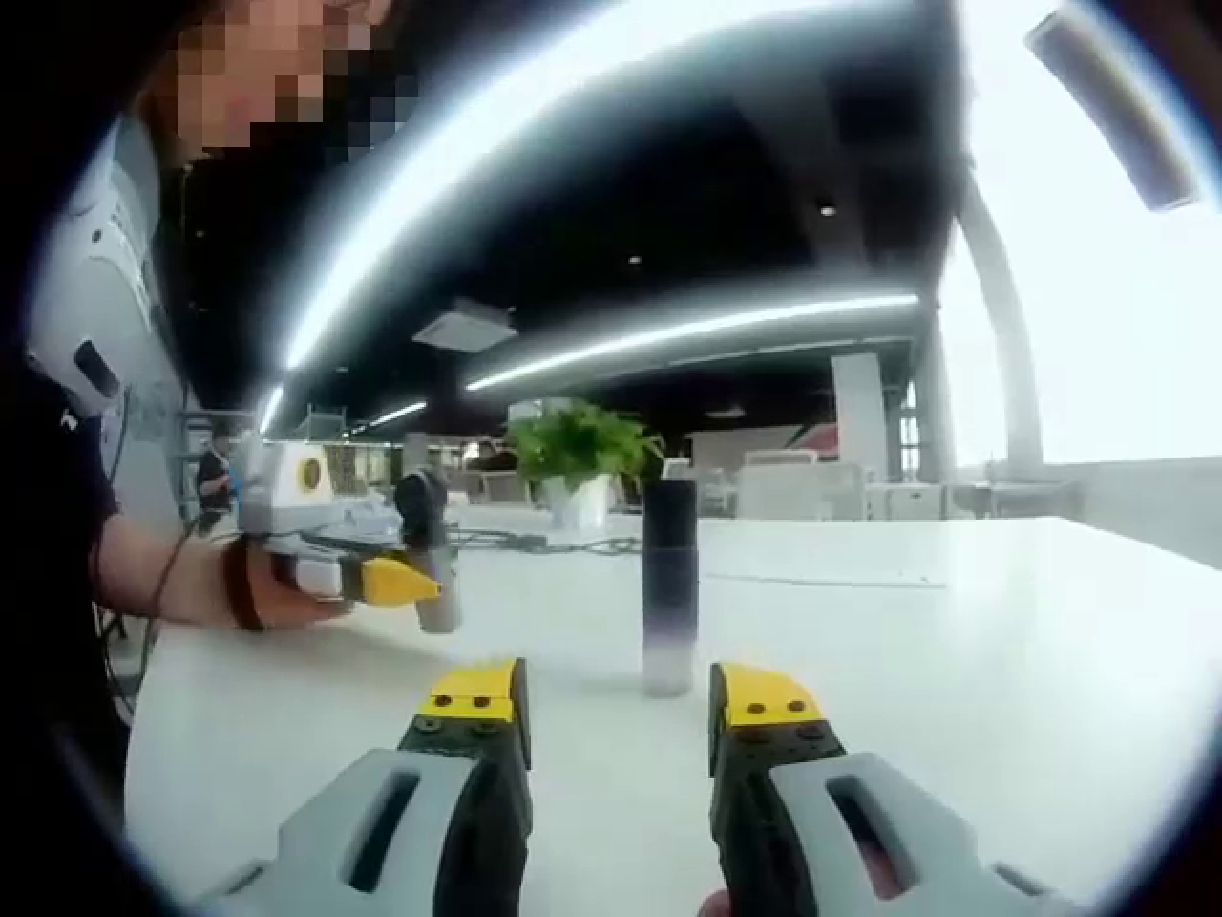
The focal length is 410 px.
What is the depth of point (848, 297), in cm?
335.9
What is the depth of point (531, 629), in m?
0.31
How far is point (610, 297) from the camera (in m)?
3.75
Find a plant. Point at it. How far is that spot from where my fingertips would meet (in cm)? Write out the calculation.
Where the fingertips would meet: pixel (665, 636), depth ≈ 12.8 cm
Plant: pixel (579, 440), depth ≈ 93.4 cm
Forward = object depth - fingertip depth = 93.4 - 12.8 = 80.6 cm
Right of the fingertips ≈ -13.1 cm
Down from the fingertips ≈ -12.5 cm
Straight-line distance = √(forward² + right² + down²) = √(80.6² + (-13.1)² + (-12.5)²) = 82.6 cm
